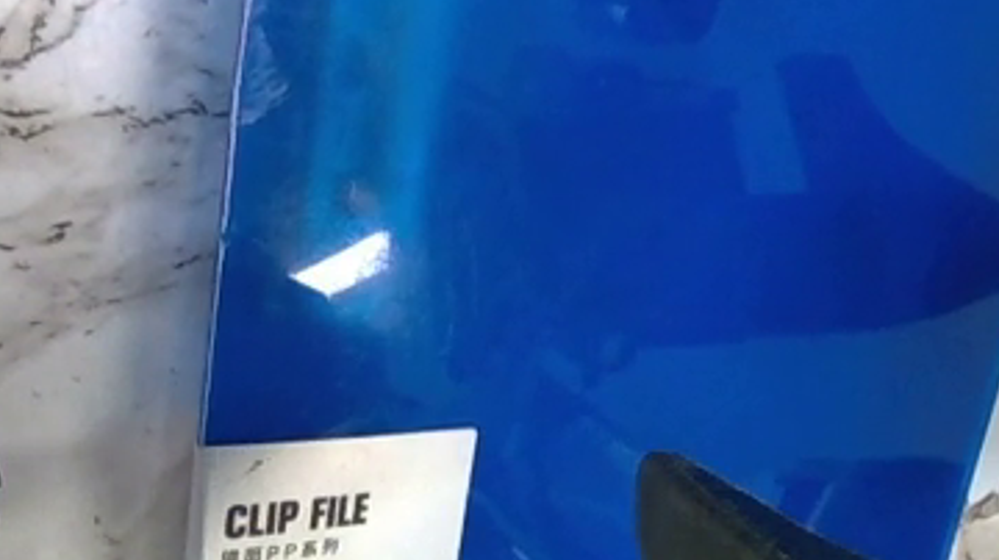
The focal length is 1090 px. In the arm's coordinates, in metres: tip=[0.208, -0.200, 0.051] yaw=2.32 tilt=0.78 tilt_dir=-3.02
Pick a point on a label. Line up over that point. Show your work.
Label: pixel (326, 541)
Spot straight below the gripper: (214, 406)
Error right in the image ≈ 0.015 m
Error up in the image ≈ -0.024 m
Image right, in the arm's axes = (cos(yaw), sin(yaw)) = (cos(2.32), sin(2.32)) = (-0.681, 0.732)
Image up, in the arm's axes = (-sin(yaw), cos(yaw)) = (-0.732, -0.681)
Move = error right · image right + error up · image up = 0.015 · (-0.681, 0.732) + (-0.024) · (-0.732, -0.681) = (0.007, 0.027) m
Target = tip + move = (0.208, -0.200) + (0.007, 0.027) = (0.215, -0.173) m
Distance to move = √(0.007² + 0.027²) = 0.028 m
Lined up before the move (within 0.02 m)? 0.028 ≥ 0.02, so no
